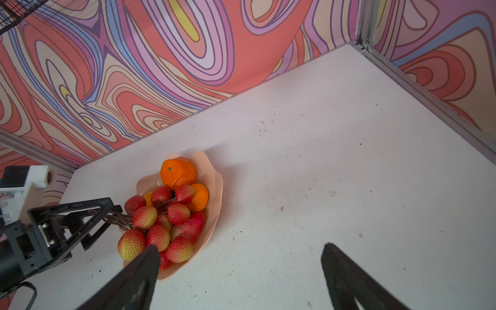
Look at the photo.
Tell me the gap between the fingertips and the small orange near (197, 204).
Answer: approx 11.3 in
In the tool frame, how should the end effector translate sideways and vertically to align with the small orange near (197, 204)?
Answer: left 3.3 in, down 6.5 in
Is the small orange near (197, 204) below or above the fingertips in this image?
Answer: above
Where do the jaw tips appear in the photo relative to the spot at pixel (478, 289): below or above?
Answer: above
